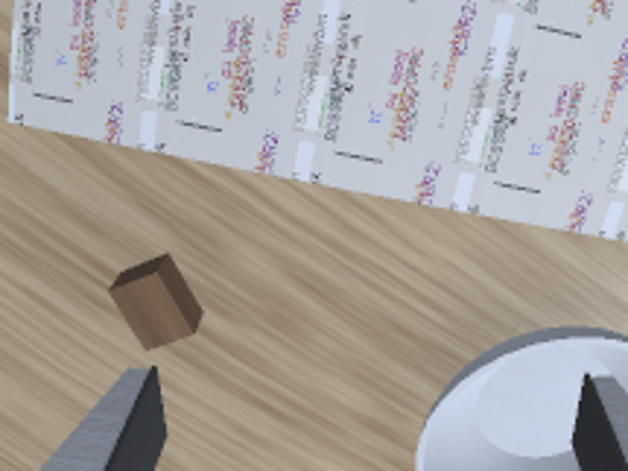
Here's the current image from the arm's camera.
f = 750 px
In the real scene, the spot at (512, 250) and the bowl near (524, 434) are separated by 9 centimetres, point to point.
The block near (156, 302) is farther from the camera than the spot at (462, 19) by 4 centimetres.
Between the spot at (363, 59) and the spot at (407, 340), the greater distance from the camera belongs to the spot at (407, 340).
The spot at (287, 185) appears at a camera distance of 28 centimetres.
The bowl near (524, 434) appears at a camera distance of 31 centimetres.
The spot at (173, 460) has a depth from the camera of 34 centimetres.
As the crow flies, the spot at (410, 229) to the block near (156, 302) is 10 centimetres.
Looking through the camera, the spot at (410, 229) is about 28 centimetres away.
